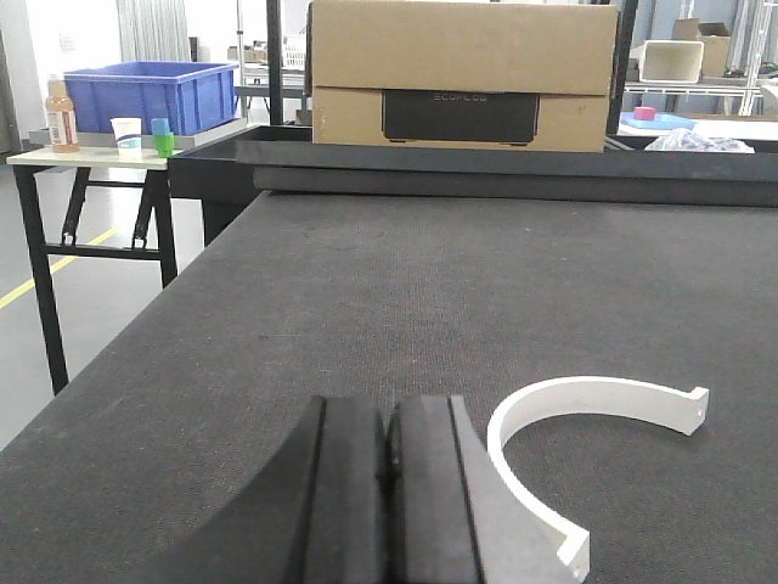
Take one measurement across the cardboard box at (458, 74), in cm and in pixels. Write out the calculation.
True span ≈ 45.4 cm
Endpoints: (312, 71), (610, 79)
Apparent span = √((610 - 312)² + (79 - 71)²) = 298 px
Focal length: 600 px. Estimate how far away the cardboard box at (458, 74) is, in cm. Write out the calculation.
Depth = focal length · true span / apparent span = 600 · 45.4 / 298 = 91.4 cm
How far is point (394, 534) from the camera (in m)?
0.078
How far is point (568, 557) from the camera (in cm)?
26.7
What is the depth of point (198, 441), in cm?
37.4
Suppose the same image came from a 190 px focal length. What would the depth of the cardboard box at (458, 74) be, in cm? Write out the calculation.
Depth = focal length · true span / apparent span = 190 · 45.4 / 298 = 28.9 cm
